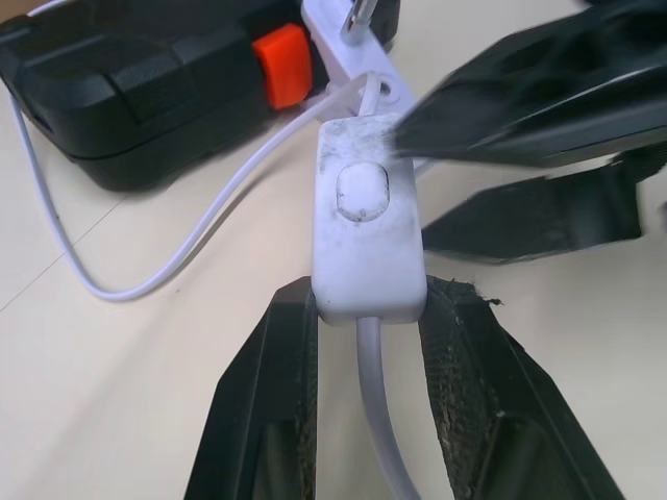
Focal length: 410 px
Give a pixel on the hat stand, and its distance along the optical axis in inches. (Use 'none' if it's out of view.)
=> none
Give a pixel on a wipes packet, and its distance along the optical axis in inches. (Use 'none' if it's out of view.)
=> none
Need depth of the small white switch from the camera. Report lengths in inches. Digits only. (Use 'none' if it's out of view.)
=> 3.5
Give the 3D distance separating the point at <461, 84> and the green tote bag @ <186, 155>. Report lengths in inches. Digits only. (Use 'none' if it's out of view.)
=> none
